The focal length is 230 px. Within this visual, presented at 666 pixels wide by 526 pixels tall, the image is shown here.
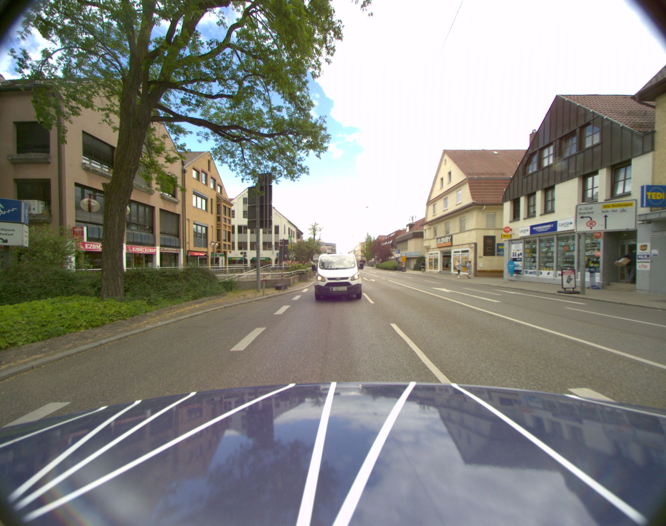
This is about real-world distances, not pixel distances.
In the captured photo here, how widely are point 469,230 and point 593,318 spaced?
756 inches

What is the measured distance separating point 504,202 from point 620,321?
1522 centimetres

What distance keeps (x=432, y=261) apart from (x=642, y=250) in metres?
22.8

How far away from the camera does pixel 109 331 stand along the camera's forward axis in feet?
17.5

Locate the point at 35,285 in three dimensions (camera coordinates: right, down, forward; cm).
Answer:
(-933, 63, 731)

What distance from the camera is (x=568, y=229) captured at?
13650mm

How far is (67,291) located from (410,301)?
39.5 ft

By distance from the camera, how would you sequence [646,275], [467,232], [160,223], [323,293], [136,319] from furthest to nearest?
[467,232] → [160,223] → [646,275] → [323,293] → [136,319]

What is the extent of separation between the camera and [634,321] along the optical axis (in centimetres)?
633

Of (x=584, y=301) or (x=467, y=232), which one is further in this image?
(x=467, y=232)

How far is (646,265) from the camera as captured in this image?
1031cm

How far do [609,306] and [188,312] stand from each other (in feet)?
49.9

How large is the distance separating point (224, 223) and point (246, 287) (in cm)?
2112

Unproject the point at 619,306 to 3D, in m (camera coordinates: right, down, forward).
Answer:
(10.41, 1.49, 8.53)

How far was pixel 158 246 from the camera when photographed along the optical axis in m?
20.3

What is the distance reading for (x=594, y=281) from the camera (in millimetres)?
12250

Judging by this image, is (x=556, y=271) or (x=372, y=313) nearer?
(x=372, y=313)

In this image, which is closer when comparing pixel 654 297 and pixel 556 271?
pixel 654 297

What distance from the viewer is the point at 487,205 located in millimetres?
21960

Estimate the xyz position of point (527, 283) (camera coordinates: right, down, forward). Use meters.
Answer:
(13.81, 1.29, 16.75)

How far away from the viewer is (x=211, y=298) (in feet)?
32.7

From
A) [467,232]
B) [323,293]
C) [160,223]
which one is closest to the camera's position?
[323,293]

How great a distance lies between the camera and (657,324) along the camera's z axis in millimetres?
6100
